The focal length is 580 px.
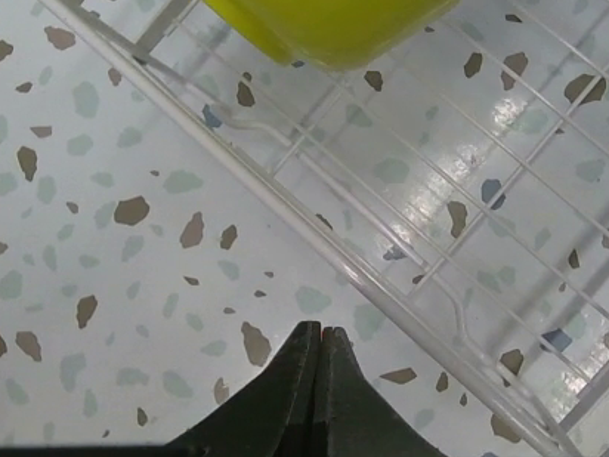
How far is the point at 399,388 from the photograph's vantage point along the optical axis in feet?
0.973

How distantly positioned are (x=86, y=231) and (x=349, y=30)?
23.2 cm

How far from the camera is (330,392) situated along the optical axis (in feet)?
0.315

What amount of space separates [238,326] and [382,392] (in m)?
0.085

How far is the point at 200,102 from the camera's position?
32.7cm

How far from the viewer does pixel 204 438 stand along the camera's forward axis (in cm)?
7.8

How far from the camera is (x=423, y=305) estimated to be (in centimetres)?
29.7

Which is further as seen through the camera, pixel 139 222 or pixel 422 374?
pixel 139 222

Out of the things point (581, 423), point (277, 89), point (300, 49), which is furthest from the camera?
point (277, 89)

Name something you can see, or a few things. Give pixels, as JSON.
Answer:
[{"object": "rack wire", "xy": [463, 193]}]

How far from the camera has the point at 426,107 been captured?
302mm

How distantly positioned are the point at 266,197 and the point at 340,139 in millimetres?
150

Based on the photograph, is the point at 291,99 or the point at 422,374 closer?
the point at 422,374

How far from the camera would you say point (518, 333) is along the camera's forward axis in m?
0.286

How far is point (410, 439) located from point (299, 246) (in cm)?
23.6

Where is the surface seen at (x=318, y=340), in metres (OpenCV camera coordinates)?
(0.003, 0.025, 0.129)

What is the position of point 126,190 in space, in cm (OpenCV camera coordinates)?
(-9.9, -2.1, 33.3)

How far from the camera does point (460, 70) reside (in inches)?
11.77
